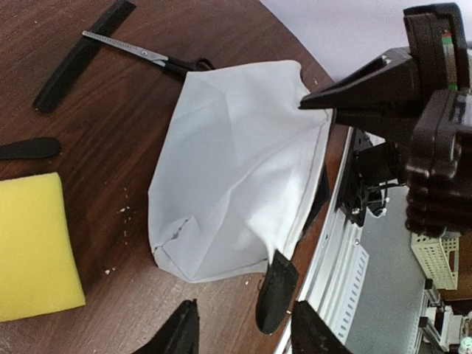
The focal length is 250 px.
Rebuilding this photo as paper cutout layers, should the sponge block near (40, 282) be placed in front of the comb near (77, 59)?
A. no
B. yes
B.
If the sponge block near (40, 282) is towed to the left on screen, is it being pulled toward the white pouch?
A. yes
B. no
B.
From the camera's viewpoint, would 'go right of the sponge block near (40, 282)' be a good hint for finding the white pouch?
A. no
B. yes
B.
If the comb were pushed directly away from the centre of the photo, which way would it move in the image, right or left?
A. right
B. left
B.
